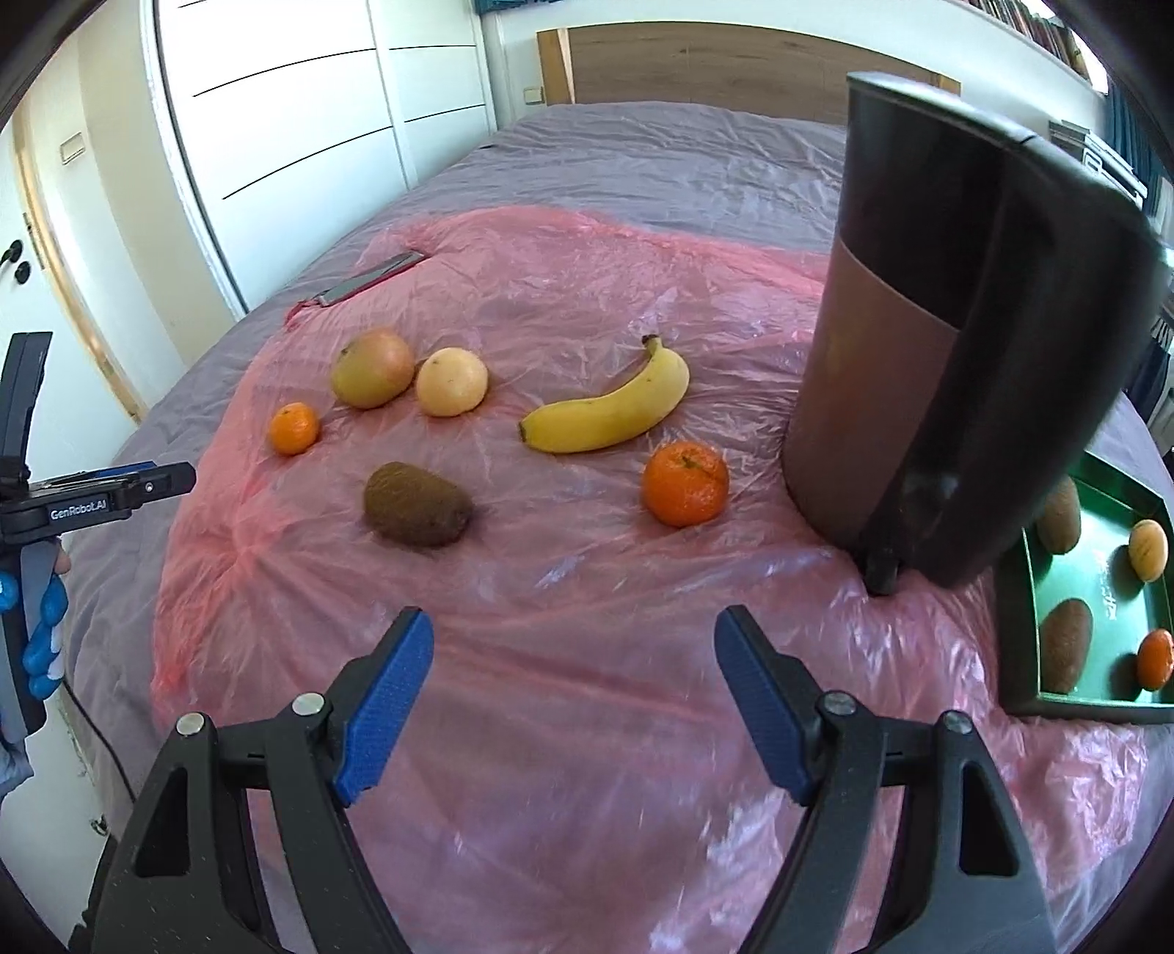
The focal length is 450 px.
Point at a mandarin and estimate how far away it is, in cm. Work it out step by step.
Location: (685, 481)
Edge pixels: (640, 484), (729, 484)
Span in pixels = 729 - 640 = 89 px
Actual span ≈ 4.8 cm
Distance from the camera = focal length · actual span / span in pixels = 450 · 4.8 / 89 = 24.3 cm
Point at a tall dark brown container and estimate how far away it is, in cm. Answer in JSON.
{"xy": [946, 329], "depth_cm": 11.1}
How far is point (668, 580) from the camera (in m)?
0.208
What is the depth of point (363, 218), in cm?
102.6
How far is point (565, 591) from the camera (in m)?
0.213
